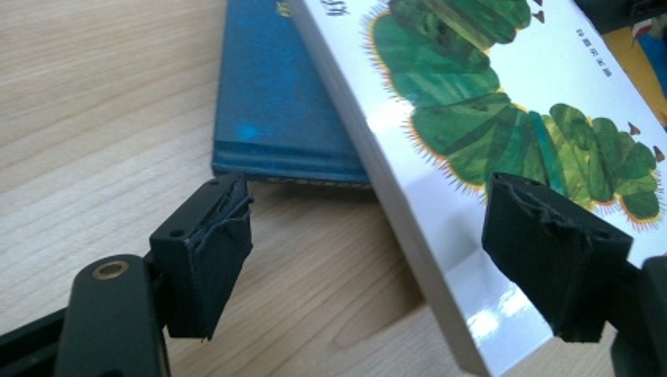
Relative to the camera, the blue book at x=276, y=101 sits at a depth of 0.119 m.
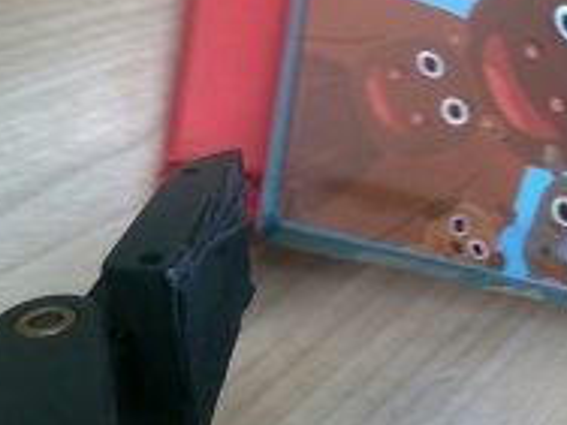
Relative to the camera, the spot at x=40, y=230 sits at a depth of 0.109 m.
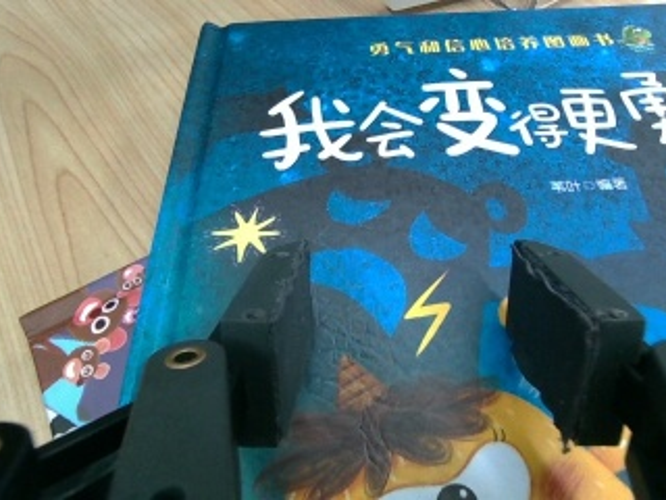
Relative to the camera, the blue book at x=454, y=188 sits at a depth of 0.128 m.
